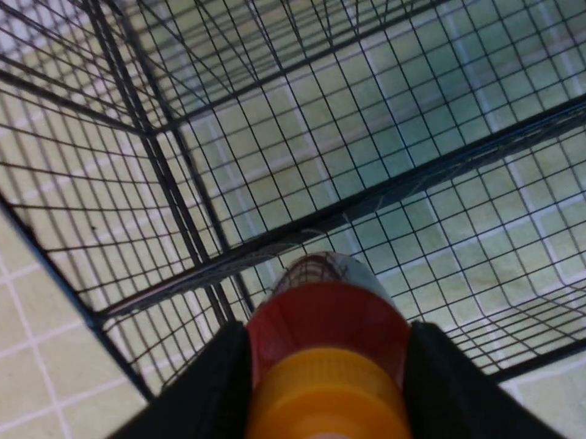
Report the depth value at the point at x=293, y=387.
9.2 cm

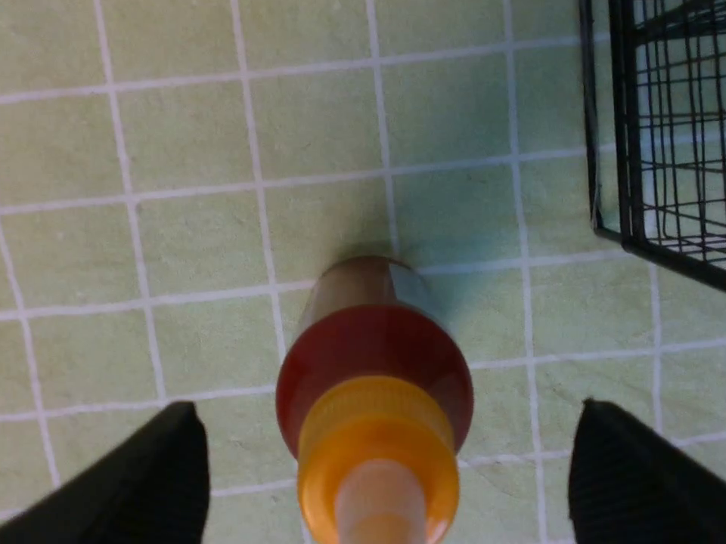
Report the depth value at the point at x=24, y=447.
27.2 cm

